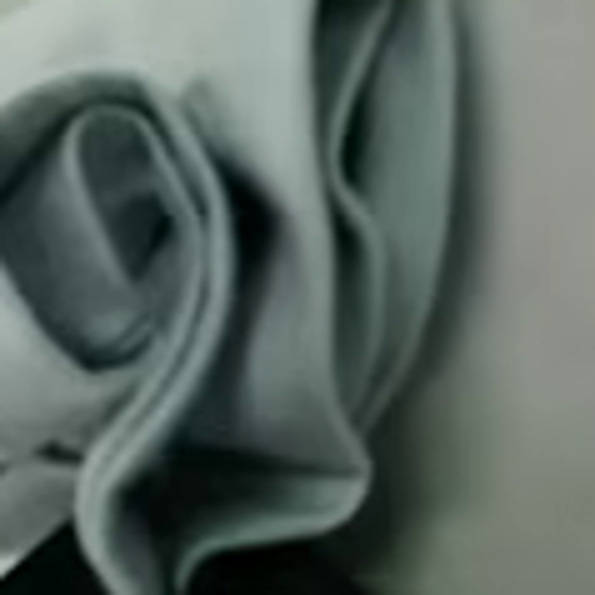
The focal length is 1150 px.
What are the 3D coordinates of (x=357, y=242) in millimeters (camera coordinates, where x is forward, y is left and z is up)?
(115, -6, 5)

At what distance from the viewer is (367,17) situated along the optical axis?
0.113 m

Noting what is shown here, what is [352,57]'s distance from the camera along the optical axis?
114 mm

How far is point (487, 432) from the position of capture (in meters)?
0.131

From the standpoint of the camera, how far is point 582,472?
0.412 ft

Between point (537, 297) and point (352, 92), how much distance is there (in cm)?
2.8

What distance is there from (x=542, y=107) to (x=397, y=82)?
0.046 ft

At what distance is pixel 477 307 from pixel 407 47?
28 millimetres

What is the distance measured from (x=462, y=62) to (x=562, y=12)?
11 millimetres

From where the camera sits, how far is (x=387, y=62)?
11.5cm

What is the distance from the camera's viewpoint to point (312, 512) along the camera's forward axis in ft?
0.392

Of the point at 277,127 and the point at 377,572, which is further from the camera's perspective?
the point at 377,572

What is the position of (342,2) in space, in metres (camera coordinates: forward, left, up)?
(0.114, -0.004, 0.029)

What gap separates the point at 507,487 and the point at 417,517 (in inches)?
0.56

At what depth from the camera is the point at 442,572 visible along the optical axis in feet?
0.474

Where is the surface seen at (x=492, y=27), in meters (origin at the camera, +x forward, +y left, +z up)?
(0.112, -0.018, 0.026)

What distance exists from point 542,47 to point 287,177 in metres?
0.026

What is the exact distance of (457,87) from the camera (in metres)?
0.116

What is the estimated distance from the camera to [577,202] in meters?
0.114
